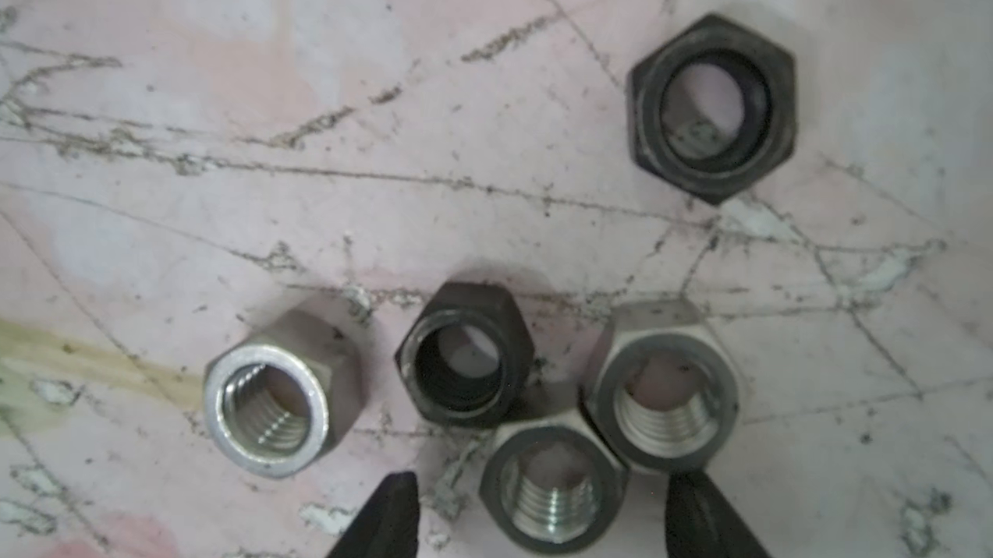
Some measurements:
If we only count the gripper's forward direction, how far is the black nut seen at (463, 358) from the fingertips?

1.1 centimeters along the approach axis.

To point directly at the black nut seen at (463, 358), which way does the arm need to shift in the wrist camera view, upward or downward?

Move up in the image.

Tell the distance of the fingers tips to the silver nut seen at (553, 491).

Around 0.3 centimeters, I'd say.

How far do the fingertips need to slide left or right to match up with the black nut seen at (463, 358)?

Probably 1.4 centimeters left.

